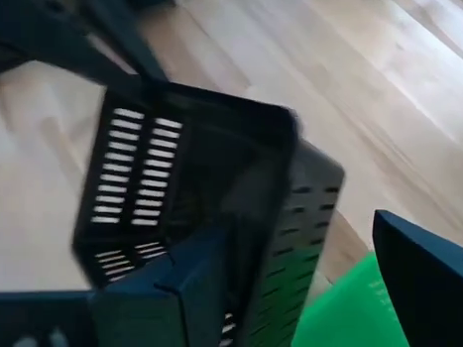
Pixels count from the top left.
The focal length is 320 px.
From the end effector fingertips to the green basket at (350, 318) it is 17.8cm.
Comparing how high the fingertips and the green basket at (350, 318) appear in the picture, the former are higher.
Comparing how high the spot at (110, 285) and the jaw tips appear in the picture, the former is lower.
